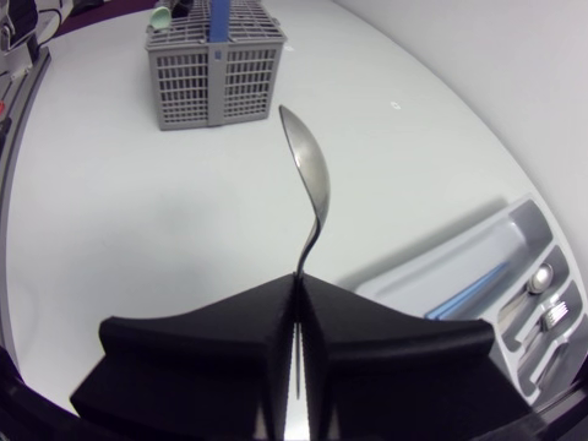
[request] i need the depth for the organizer at pixel [507, 240]
Answer in centimetres. Reply in plain English.
[reply] Looking through the camera, the organizer at pixel [507, 240] is about 33.1 cm away.
[request] What's the distance to the blue strip at pixel [472, 292] from the camera position, in centimetres? Reply in plain English.
[reply] The blue strip at pixel [472, 292] appears at a camera distance of 27.0 cm.
[request] How far apart are the organizer at pixel [507, 240] and the blue strip at pixel [472, 292] in real space, point to point, in centimetres? Reply in plain English.
[reply] The distance separating the organizer at pixel [507, 240] and the blue strip at pixel [472, 292] is roughly 14.1 cm.
[request] Need to know if the spot at [489, 23] is further from the camera than the spot at [76, 199].
[reply] Yes.
[request] What distance is the basket at pixel [216, 76] from the camera at, in centimetres? Reply in plain English.
[reply] In this image, the depth of the basket at pixel [216, 76] is roughly 25.5 cm.
[request] what is distance between the spot at [76, 199] and the basket at pixel [216, 76]
Answer in centimetres. Reply in plain English.
[reply] Going straight from the spot at [76, 199] to the basket at pixel [216, 76] covers 20.4 cm.
[request] I need the actual distance from the spot at [489, 23] to the spot at [490, 214], not the on-screen one. Answer in centimetres. Reply in plain English.
[reply] The straight-line distance between the spot at [489, 23] and the spot at [490, 214] is 45.2 cm.
